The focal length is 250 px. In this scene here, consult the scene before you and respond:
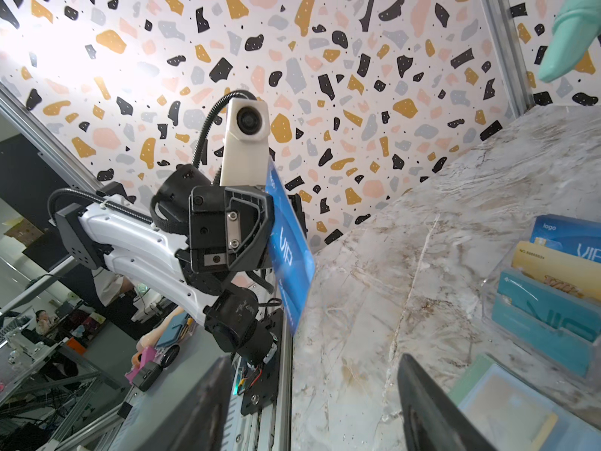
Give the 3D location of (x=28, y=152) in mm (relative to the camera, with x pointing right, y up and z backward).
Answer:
(-735, 186, -727)

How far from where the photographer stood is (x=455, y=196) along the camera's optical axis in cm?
50.2

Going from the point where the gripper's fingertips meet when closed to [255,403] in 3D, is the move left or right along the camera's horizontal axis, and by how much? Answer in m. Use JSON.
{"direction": "left", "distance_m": 0.076}

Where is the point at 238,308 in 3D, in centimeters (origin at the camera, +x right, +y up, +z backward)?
(-10.6, -13.4, -44.6)

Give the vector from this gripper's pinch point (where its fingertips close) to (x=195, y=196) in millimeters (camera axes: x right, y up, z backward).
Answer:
(-89, 72, -117)

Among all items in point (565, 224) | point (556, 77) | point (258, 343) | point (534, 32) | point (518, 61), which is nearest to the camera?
point (556, 77)

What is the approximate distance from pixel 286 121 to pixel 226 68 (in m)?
0.179

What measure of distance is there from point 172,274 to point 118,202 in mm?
137

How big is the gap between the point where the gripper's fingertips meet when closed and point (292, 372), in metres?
0.403

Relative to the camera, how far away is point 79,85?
63.1 cm

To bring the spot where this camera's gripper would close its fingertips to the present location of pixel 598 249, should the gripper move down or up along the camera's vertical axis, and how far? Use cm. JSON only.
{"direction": "up", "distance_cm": 2.8}

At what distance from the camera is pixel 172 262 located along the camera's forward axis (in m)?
0.348

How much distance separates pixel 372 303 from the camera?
0.433 meters

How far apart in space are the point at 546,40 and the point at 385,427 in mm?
728

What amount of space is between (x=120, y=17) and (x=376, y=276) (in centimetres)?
76.7

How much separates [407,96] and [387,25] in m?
0.153

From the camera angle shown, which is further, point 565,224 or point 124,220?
point 124,220

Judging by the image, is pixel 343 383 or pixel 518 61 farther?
pixel 518 61

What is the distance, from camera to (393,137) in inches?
25.83

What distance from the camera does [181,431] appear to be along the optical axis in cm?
6.4

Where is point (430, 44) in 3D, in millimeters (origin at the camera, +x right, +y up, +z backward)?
(308, 399, -574)

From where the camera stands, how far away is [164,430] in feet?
0.211

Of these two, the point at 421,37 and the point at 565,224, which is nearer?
the point at 565,224

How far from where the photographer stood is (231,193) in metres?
0.213

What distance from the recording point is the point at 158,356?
80.4 centimetres

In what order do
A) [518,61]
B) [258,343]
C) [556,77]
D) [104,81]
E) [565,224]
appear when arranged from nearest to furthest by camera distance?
[556,77] < [565,224] < [258,343] < [518,61] < [104,81]

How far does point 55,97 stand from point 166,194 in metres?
0.630
